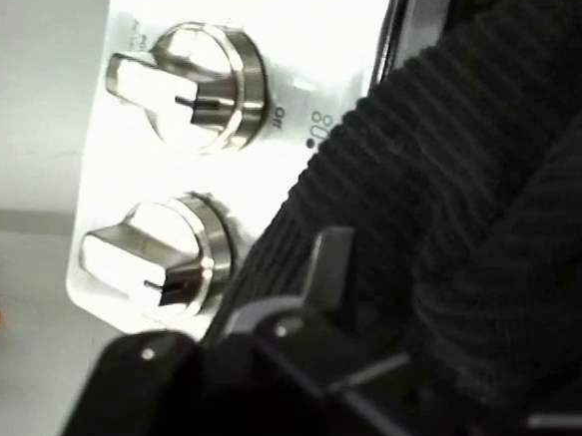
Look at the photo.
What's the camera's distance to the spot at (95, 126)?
I'd estimate 33.7 centimeters.
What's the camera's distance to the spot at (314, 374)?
I'd estimate 10.4 centimeters.
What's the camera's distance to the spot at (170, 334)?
I'd estimate 11.5 centimeters.
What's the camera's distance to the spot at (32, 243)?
I'd estimate 158.7 centimeters.
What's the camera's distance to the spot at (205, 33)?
I'd estimate 27.6 centimeters.
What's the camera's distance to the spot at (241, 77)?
I'd estimate 26.8 centimeters.
